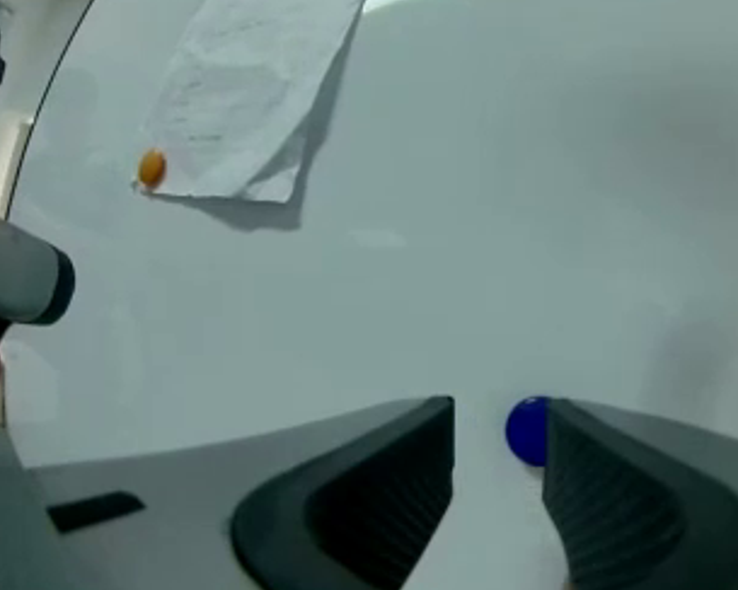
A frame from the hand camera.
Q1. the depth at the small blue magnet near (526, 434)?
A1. approx. 13.6 cm

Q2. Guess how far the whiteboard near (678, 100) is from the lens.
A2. approx. 10.8 cm

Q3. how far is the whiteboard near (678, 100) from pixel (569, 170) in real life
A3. approx. 6.5 cm

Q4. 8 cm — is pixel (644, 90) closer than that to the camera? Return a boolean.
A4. false

